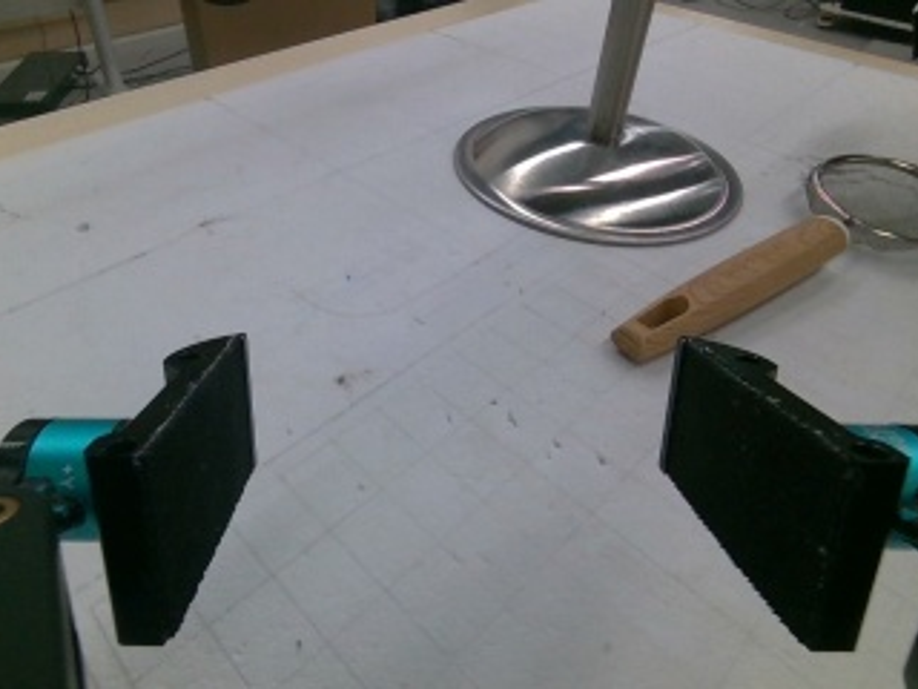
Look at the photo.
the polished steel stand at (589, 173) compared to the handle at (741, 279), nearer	handle
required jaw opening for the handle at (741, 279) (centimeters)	2.1
